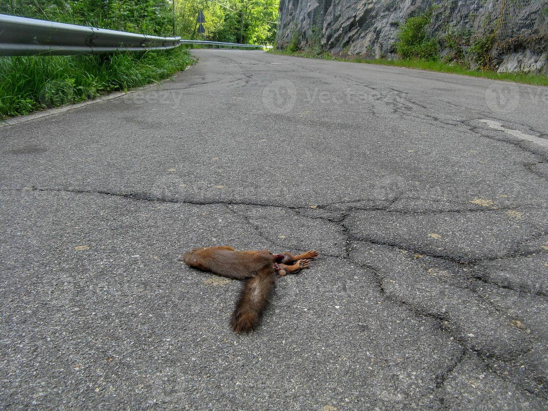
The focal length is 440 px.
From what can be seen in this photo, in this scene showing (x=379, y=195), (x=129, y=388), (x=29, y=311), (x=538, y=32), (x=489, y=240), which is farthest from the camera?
(x=538, y=32)

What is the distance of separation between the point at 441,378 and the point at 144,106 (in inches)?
212

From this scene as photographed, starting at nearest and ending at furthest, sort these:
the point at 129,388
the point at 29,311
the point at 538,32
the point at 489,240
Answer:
the point at 129,388 < the point at 29,311 < the point at 489,240 < the point at 538,32

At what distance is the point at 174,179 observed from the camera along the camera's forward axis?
3.33 m

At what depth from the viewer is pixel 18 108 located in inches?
200

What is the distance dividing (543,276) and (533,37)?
12.7 meters

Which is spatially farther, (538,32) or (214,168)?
(538,32)

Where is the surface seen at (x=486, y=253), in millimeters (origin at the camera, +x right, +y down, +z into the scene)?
(1132, 258, 2355)

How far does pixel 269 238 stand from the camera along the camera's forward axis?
2498 mm

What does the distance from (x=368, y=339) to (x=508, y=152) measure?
331 centimetres

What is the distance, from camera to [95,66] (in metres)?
6.85

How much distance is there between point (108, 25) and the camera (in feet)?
28.5

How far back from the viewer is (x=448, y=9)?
15859mm

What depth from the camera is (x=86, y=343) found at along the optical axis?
166 centimetres

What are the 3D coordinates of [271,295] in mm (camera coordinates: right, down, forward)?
(-13, 408, 2002)

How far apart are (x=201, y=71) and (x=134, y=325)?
9835 millimetres

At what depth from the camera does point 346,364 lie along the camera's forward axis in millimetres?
1593

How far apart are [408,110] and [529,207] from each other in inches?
135

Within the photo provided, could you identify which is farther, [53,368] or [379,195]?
[379,195]

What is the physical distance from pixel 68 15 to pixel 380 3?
652 inches

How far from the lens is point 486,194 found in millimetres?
3191

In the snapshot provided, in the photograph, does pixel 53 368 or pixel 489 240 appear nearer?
pixel 53 368

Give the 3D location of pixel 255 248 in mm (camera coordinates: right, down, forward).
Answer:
(-100, 234, 2385)
